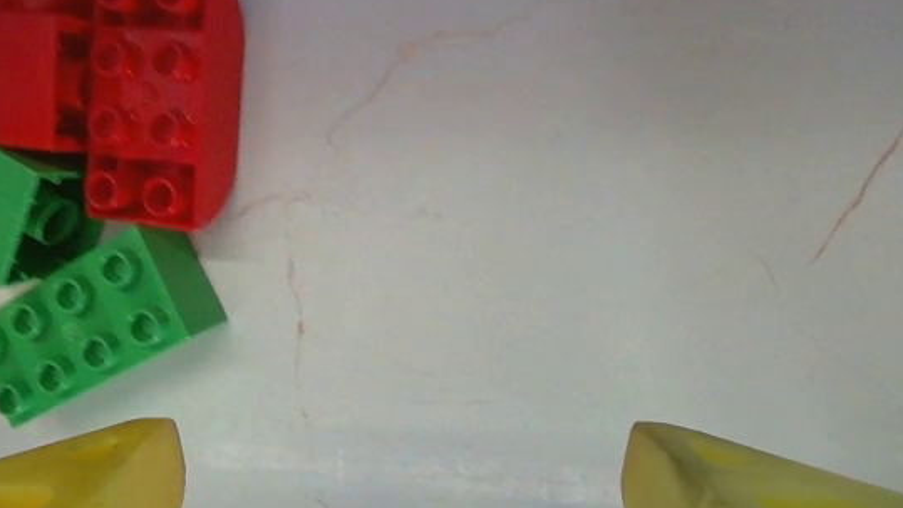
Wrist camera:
Input: Horizontal direction for moving the long red lego seen at 170,34 to the green lego seen at 14,208? (left/right)
A) left B) right
Output: A
Input: Toward the green lego seen at 14,208 in the image: is the long red lego seen at 170,34 moved up or down?
A) up B) down
Output: B
Input: If the goal is to move the gripper toward the small green studded plastic brick seen at 136,297, is the correct sideways direction left or right?
A) right B) left
Output: B
Input: To get the long red lego seen at 170,34 to the small green studded plastic brick seen at 136,297, which way does it have to go in the frame: down or up?
A) down B) up
Output: A
